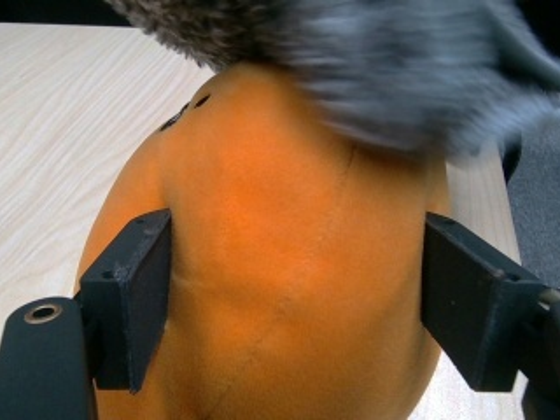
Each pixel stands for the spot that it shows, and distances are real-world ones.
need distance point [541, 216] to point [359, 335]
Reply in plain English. Around 119.8 cm.
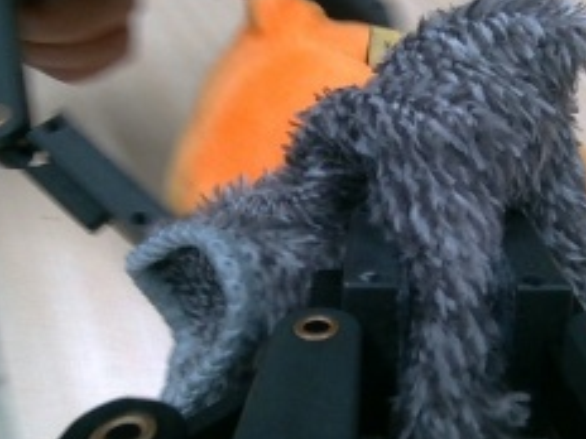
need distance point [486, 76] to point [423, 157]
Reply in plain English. Around 1.6 cm.
